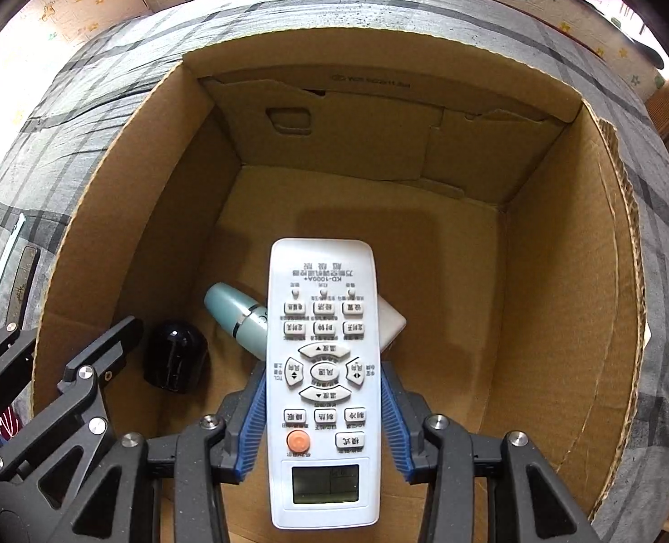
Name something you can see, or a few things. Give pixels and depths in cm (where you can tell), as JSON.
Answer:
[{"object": "cardboard box", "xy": [571, 300]}, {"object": "white remote", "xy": [323, 368], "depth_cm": 10.2}, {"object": "teal bottle", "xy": [235, 316], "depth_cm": 14.6}]

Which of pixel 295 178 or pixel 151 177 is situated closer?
pixel 151 177

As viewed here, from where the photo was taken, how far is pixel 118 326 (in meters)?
0.10

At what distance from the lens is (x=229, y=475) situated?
5.9 centimetres

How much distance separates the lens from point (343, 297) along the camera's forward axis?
11.5cm

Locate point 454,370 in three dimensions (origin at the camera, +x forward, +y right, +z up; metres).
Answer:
(0.147, 0.072, -0.057)

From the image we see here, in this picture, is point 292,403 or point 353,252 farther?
point 353,252

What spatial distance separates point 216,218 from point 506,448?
0.21 meters

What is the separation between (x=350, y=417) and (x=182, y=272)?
13.9 cm

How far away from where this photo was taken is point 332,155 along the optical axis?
0.18m

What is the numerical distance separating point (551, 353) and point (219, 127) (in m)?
0.23

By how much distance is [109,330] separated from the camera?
10.1cm

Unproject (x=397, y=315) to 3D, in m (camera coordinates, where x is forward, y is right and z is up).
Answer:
(0.136, 0.031, -0.021)

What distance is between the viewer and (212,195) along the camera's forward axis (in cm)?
17.8

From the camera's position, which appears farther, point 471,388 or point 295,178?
point 295,178

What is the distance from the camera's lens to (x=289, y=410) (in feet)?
0.31

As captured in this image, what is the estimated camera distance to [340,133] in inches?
6.27

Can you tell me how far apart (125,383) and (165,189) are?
11.5 cm
